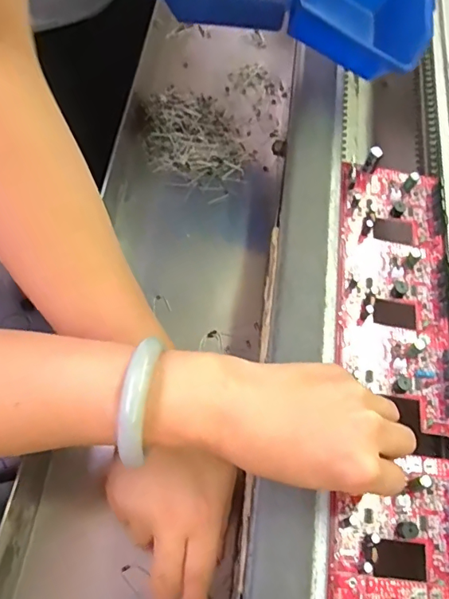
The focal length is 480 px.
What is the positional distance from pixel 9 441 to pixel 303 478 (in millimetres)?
155

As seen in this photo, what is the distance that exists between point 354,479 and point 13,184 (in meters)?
0.24

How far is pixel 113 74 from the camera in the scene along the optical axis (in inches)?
27.49

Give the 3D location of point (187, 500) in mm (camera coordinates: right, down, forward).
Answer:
(-23, 125, 279)

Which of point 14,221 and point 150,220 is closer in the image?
point 14,221

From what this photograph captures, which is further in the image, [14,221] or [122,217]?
[122,217]

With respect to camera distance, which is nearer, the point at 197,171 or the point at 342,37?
the point at 342,37

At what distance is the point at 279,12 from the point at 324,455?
0.36 m

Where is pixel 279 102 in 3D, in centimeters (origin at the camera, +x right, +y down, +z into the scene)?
(6.3, -21.3, 58.2)

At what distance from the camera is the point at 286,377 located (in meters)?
0.26

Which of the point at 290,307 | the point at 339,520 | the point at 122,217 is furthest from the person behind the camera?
the point at 122,217

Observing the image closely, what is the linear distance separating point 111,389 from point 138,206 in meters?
0.28

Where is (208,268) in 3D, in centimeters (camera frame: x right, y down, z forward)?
(-1.4, -2.5, 45.9)

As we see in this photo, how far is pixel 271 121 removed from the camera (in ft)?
1.86

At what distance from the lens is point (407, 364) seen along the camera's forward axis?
359 millimetres

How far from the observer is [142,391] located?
237 millimetres

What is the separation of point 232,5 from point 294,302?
24.0 cm

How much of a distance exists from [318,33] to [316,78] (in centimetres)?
6.5

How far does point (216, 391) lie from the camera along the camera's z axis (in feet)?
0.81

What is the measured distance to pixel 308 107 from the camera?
1.616 ft

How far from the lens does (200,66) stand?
1.982 feet

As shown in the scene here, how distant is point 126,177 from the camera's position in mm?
504

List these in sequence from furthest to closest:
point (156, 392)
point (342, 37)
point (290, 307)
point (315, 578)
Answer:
1. point (342, 37)
2. point (290, 307)
3. point (315, 578)
4. point (156, 392)
